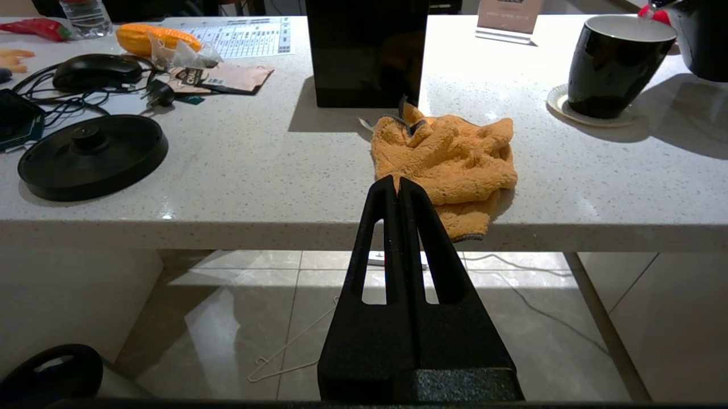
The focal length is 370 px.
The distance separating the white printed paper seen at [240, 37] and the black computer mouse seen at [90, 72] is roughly 26.6 cm.
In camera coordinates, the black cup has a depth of 39.7 cm.
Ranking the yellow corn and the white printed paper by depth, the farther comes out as the white printed paper.
